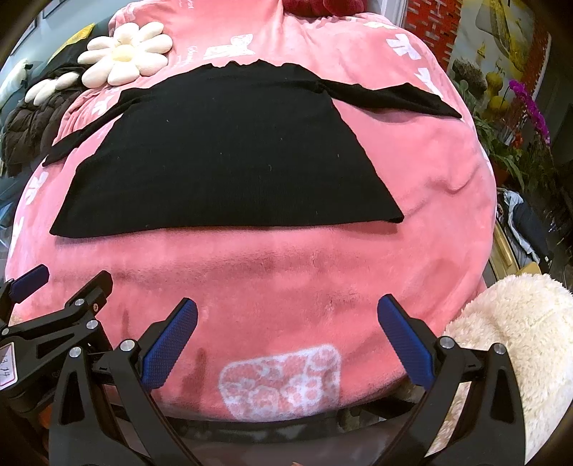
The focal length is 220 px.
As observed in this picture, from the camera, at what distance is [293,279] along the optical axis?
0.18 m

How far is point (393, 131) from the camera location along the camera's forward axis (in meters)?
0.32

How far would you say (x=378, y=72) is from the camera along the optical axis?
0.43 metres

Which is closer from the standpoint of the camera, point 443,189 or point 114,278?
point 114,278

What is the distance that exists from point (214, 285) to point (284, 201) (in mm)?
97

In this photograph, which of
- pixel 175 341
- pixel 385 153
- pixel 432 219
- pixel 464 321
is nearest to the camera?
pixel 175 341

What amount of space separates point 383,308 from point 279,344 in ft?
0.29

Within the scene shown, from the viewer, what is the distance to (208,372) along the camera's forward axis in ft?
0.46

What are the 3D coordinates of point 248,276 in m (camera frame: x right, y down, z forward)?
(-0.031, 0.032, 0.175)

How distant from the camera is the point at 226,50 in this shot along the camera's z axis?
0.65 meters

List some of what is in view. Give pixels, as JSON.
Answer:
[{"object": "cream fleece throw", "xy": [519, 341]}]

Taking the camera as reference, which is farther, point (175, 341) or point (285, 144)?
point (285, 144)

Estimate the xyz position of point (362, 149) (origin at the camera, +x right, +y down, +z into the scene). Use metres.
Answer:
(0.094, -0.107, 0.249)

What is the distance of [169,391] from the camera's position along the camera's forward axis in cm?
12.7

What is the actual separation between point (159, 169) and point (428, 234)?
1.026 feet

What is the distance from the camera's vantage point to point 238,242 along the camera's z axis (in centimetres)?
18.5

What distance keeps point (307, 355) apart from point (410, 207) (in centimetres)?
19.1

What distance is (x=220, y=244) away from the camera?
0.602ft
